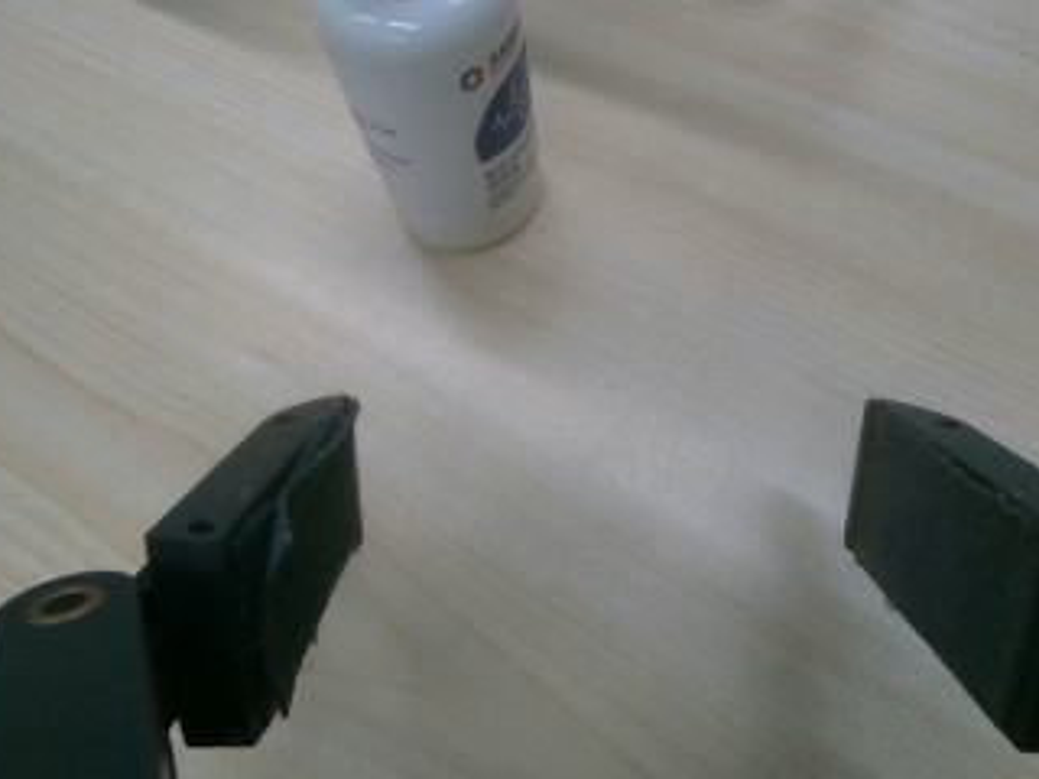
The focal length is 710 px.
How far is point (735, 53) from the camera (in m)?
0.156
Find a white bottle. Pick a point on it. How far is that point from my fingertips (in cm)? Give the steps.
Where the fingertips would meet: at (593, 430), depth ≈ 11.2 cm
White bottle: at (426, 56), depth ≈ 9.7 cm
Ahead = object depth - fingertip depth = 9.7 - 11.2 = -1.5 cm
Right of the fingertips ≈ -2.4 cm
Down from the fingertips ≈ -5.2 cm
Distance = √(ahead² + right² + down²) = √((-1.5)² + (-2.4)² + (-5.2)²) = 5.9 cm
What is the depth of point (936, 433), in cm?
8.0
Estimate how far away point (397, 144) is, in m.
0.112
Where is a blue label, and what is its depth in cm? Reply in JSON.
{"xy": [508, 111], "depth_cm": 11.3}
